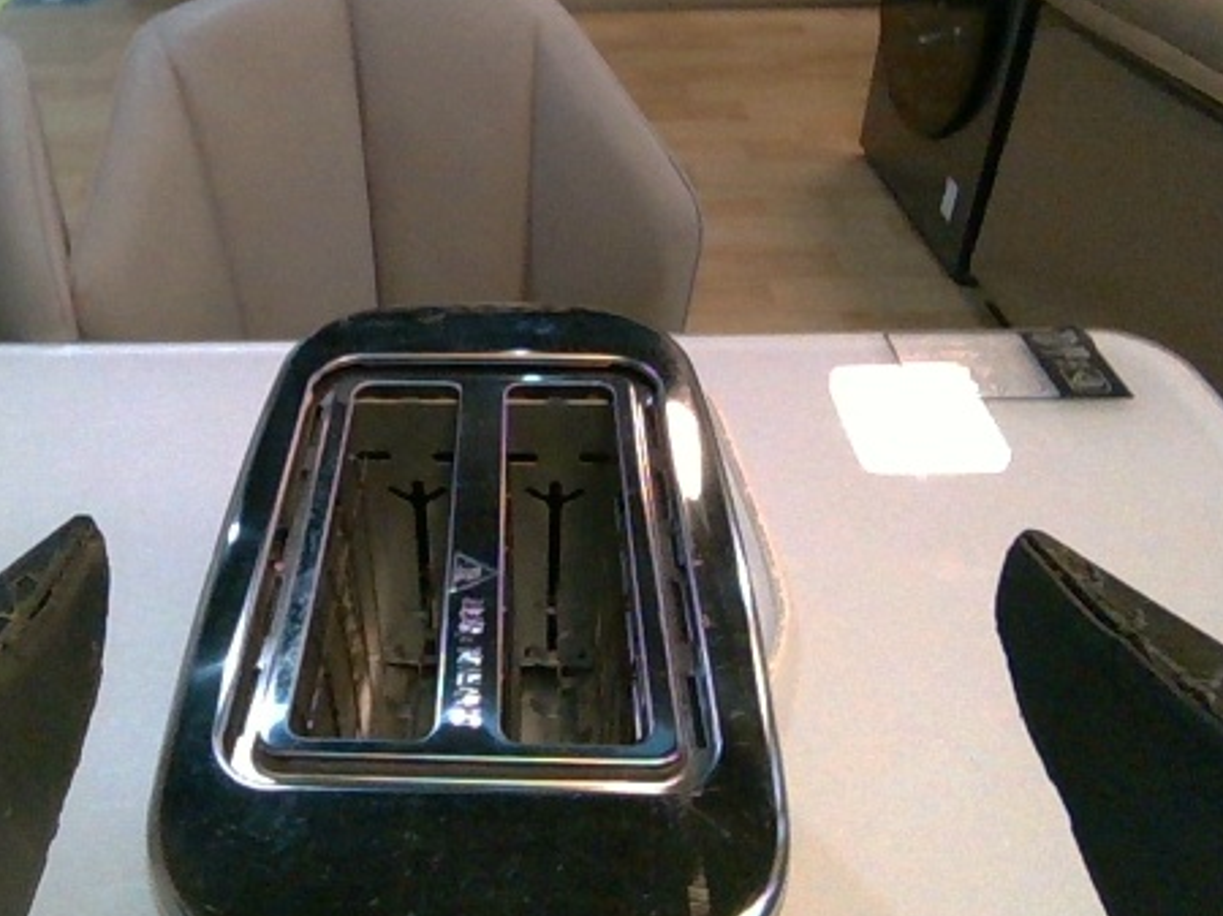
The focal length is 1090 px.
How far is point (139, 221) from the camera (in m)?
0.797
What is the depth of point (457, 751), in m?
0.252
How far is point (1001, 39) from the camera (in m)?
1.894
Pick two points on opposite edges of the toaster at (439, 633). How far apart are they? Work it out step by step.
True span ≈ 15.1 cm
Opposite edges: (191, 633), (762, 633)
Apparent span = 762 - 191 = 571 px
